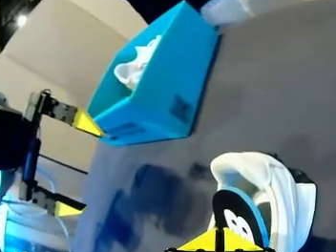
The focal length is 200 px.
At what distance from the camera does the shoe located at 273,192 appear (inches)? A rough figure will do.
Approx. 5 inches.

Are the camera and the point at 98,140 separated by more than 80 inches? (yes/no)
No.

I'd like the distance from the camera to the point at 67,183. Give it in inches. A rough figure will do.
Approx. 61 inches.

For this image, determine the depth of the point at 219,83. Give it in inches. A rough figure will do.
Approx. 15 inches.

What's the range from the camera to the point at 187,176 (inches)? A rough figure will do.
Approx. 13 inches.

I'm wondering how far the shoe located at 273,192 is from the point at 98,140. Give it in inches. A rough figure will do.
Approx. 32 inches.

